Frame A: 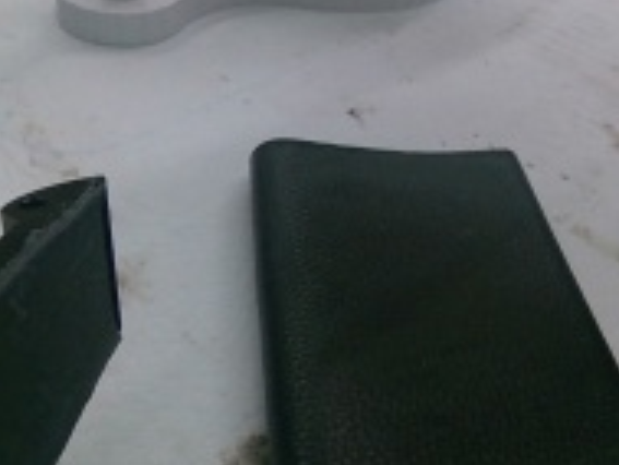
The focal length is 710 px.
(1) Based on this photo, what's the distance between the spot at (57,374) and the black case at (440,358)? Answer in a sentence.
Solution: Taking depth into account, the spot at (57,374) and the black case at (440,358) are 122 mm apart.
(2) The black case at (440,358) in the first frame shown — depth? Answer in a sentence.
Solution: Relative to the camera, the black case at (440,358) in the first frame shown sits at a depth of 187 mm.
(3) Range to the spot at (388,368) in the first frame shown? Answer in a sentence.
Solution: The distance from the camera to the spot at (388,368) in the first frame shown is 182 mm.
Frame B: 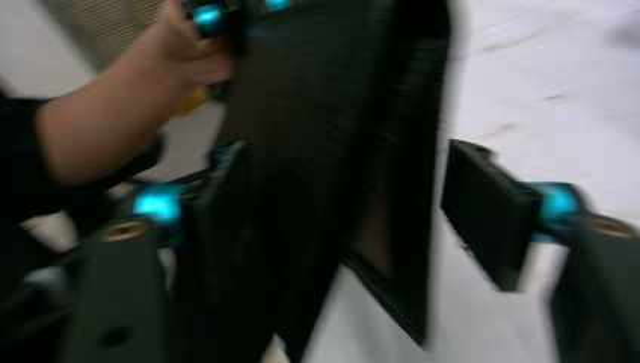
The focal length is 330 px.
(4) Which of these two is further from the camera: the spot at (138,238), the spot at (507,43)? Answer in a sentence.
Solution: Of the spot at (138,238) and the spot at (507,43), the more distant from the viewpoint is the spot at (507,43).
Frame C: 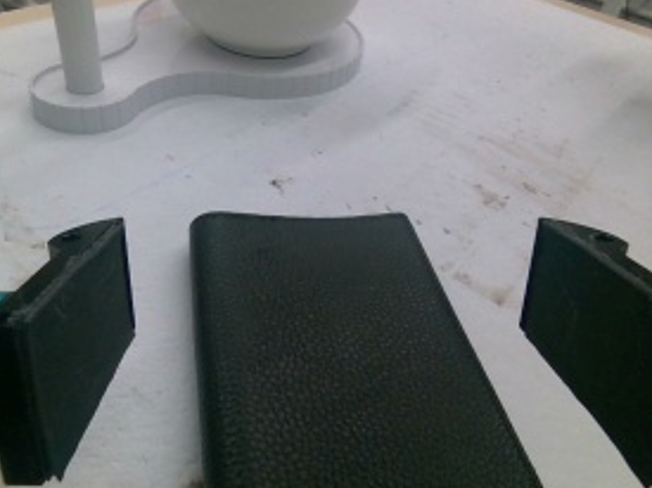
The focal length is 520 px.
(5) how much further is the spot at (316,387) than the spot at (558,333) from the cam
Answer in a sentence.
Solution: From the viewpoint, the spot at (316,387) is farther than the spot at (558,333) by approximately 62 mm.
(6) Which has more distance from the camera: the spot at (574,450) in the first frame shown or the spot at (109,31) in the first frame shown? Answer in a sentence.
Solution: Between the spot at (574,450) in the first frame shown and the spot at (109,31) in the first frame shown, the one that lies farther from the camera is the spot at (109,31) in the first frame shown.
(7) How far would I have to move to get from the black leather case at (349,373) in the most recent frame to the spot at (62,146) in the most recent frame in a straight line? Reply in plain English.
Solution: Straight-line distance, the black leather case at (349,373) in the most recent frame to the spot at (62,146) in the most recent frame: 196 mm.
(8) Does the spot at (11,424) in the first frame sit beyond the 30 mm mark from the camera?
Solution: Yes
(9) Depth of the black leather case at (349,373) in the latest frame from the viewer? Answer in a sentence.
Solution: The black leather case at (349,373) in the latest frame is at a depth of 167 mm.
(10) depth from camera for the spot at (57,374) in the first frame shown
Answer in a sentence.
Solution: The estimated depth of the spot at (57,374) in the first frame shown from the camera is 84 mm.
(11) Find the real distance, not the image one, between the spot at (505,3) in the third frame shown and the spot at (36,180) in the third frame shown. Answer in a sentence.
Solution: The spot at (36,180) in the third frame shown lies at a distance from the spot at (505,3) in the third frame shown of about 541 mm.
